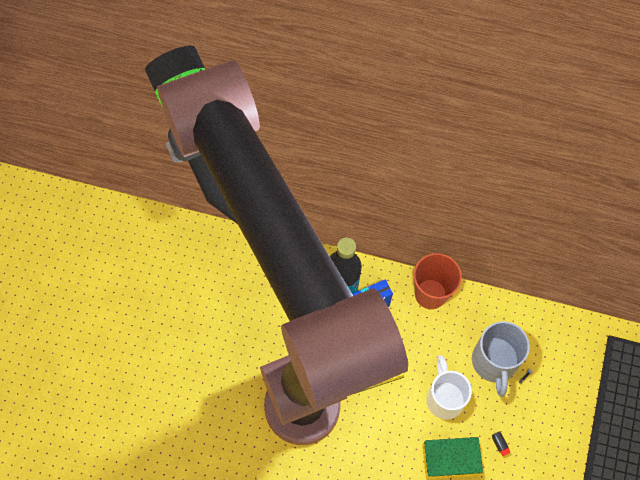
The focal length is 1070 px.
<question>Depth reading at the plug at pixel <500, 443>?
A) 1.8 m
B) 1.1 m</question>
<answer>A)</answer>
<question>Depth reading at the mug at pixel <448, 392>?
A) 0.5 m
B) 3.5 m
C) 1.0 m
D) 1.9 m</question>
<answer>D)</answer>
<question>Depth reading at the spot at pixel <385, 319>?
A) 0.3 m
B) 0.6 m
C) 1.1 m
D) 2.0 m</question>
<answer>C)</answer>
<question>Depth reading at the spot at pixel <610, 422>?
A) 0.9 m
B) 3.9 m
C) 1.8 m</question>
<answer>C)</answer>
